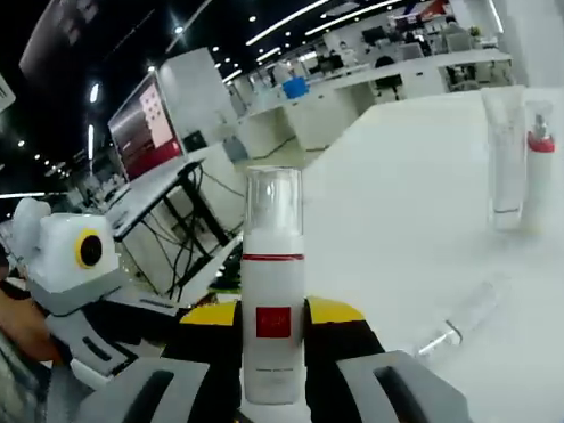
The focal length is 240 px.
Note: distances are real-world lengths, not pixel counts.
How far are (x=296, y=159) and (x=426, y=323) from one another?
3.015 meters

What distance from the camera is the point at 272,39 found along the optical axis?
4462mm

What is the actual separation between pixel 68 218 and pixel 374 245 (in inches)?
13.98

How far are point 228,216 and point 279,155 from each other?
171.3 centimetres

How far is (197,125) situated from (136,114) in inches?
162.94

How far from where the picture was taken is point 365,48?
442.8cm

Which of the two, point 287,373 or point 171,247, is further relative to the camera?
point 171,247

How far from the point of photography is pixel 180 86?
3.872 meters

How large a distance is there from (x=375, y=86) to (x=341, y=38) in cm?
272.7

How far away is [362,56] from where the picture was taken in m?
4.566

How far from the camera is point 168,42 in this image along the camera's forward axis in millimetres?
3130

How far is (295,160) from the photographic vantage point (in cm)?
308.9

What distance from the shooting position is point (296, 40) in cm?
457.8

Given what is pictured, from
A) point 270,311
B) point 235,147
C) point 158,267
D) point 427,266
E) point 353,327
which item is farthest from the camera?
point 235,147

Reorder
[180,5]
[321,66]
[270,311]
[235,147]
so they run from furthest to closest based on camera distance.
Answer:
[321,66], [235,147], [180,5], [270,311]

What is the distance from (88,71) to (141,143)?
3862mm

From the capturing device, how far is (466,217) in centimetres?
27.9

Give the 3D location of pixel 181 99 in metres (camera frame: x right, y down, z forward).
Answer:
(-1.925, -2.130, 3.997)

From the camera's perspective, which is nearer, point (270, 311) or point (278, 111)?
point (270, 311)

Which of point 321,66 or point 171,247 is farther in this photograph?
point 321,66

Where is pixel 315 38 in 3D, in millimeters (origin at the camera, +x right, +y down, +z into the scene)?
(838, -4097, 4635)

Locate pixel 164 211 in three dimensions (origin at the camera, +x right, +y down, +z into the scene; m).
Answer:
(-0.914, 0.011, 1.731)

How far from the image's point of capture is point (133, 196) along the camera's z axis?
51.2cm
